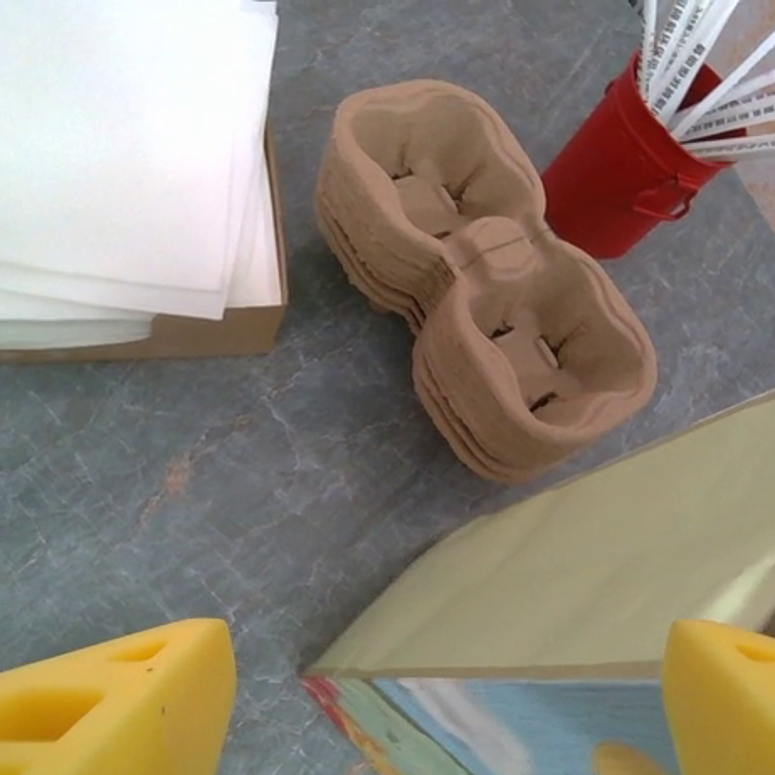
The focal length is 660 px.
The paper bag seen at column 498, row 676 — how far ahead of the fingertips along the approach axis? -> approximately 4.1 cm
Work out how far left or right the paper bag seen at column 498, row 676 is from the claw. -> 1.2 cm to the right
Suppose you drive the end effector forward by 55 cm. Would you still come up short of the brown pulp cup carrier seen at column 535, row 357? Reply YES or NO. -> NO
